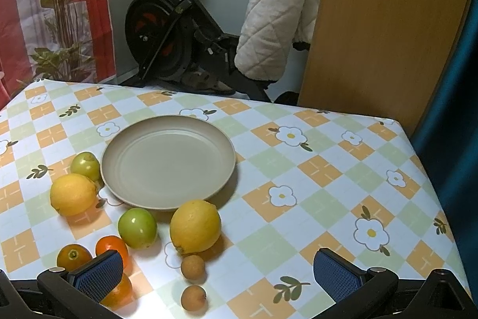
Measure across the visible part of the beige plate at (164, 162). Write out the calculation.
Physical span: about 19.9 cm
Opposite edges: (104, 182), (230, 141)
Span in the image = sqrt((230 - 104)^2 + (182 - 141)^2) = 133 px
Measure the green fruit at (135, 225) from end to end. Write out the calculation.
Physical span: about 4.8 cm
Opposite edges: (125, 212), (150, 244)
Span in the image = sqrt((150 - 125)^2 + (244 - 212)^2) = 41 px
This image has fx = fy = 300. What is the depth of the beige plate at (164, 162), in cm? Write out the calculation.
Depth = focal length * physical span / span in the image = 300 * 19.9 / 133 = 44.9 cm
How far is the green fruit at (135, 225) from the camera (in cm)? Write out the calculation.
Depth = focal length * physical span / span in the image = 300 * 4.8 / 41 = 35.1 cm
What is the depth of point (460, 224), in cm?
43.1
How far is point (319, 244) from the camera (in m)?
0.362
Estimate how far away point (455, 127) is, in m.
0.457
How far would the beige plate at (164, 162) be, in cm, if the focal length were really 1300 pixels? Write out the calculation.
Depth = focal length * physical span / span in the image = 1300 * 19.9 / 133 = 194.5 cm
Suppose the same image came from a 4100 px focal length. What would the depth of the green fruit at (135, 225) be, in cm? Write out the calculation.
Depth = focal length * physical span / span in the image = 4100 * 4.8 / 41 = 480.0 cm
